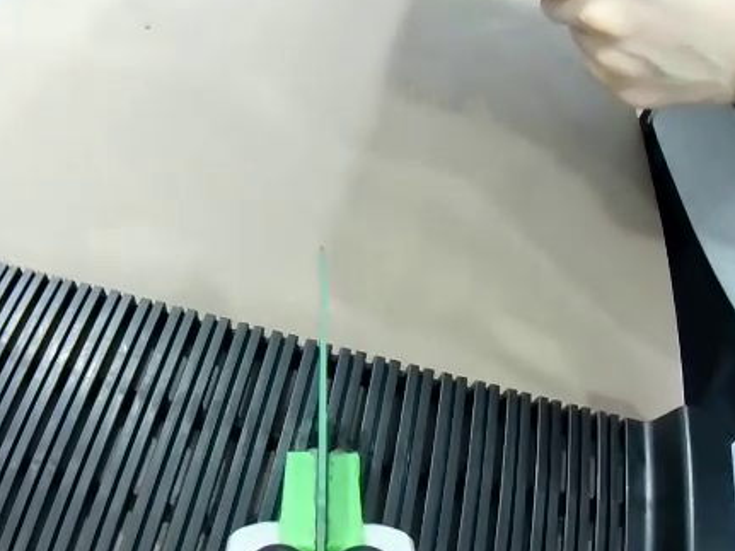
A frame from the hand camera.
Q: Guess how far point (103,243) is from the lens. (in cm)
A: Estimated at 30.5 centimeters.
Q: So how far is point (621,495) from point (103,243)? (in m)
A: About 0.288 meters apart.
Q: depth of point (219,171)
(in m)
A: About 0.350 meters from the camera.
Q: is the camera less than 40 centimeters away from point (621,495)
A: yes
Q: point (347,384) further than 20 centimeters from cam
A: yes
